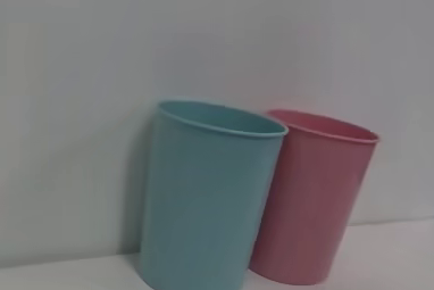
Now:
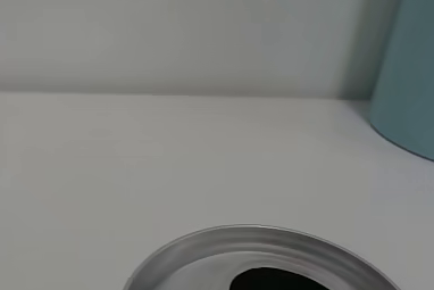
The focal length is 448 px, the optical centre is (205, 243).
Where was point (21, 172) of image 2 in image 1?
out of view
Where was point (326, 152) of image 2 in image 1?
out of view
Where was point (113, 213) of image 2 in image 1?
out of view
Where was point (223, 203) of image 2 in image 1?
out of view
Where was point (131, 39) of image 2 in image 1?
out of view
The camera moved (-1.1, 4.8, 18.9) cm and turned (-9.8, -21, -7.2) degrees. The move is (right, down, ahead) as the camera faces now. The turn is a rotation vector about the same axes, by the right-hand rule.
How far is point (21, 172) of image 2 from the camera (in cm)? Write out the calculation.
In image 1: out of view, so can't triangulate
Estimated depth ≈ 30.0 cm
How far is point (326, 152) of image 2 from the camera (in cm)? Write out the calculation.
In image 1: out of view, so can't triangulate
Estimated depth ≈ 35.8 cm
